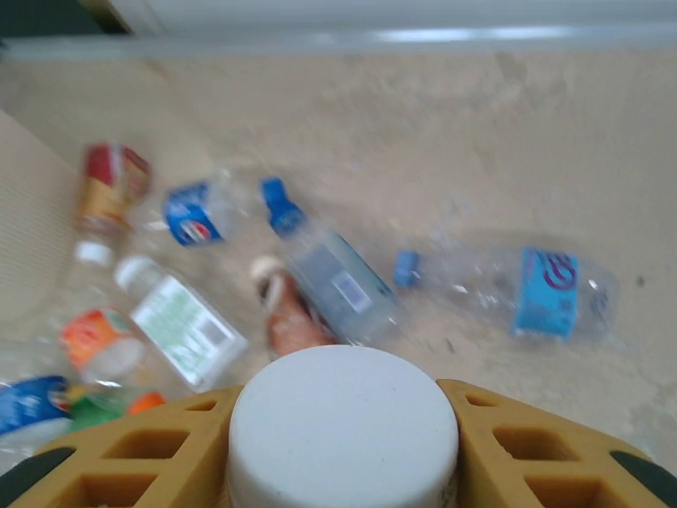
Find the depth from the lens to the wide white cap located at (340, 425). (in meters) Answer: 0.070
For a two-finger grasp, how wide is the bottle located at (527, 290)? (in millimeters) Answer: 70
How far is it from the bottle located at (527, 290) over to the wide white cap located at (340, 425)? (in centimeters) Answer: 27.3
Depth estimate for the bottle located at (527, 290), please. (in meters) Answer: 0.304
